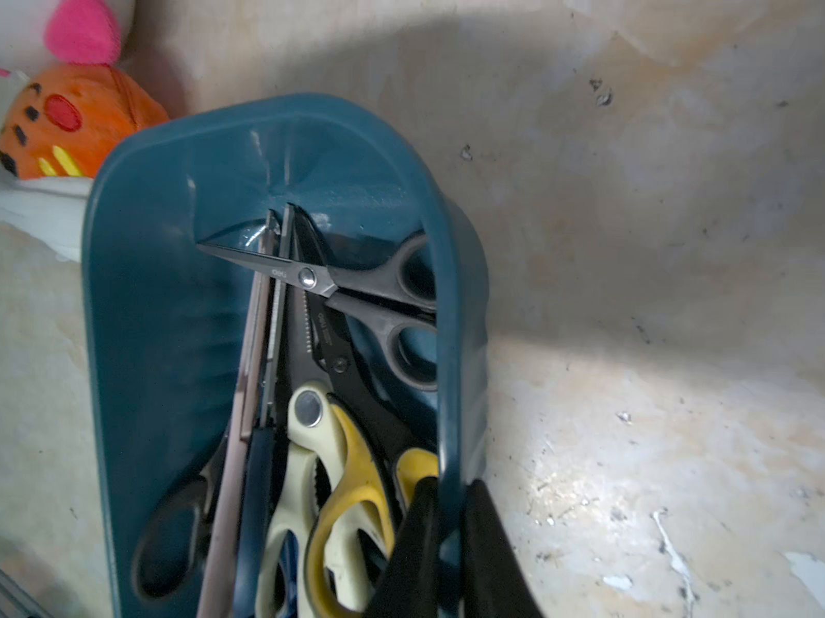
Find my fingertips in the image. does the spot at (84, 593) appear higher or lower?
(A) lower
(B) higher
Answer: A
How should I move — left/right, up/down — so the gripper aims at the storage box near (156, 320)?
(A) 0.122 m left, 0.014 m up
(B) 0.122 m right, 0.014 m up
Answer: A
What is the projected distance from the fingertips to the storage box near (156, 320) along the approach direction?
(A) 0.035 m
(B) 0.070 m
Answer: B
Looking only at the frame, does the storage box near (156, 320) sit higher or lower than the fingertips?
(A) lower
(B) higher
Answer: B
